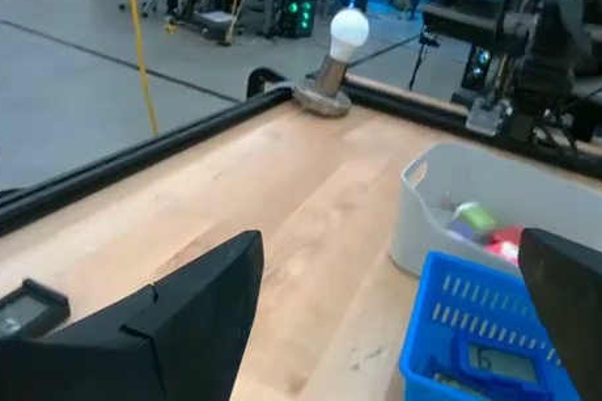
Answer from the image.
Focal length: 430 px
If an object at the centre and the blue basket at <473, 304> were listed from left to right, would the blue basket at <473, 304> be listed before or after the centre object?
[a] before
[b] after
[b] after
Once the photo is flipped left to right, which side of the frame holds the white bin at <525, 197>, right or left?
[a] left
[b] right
[a] left
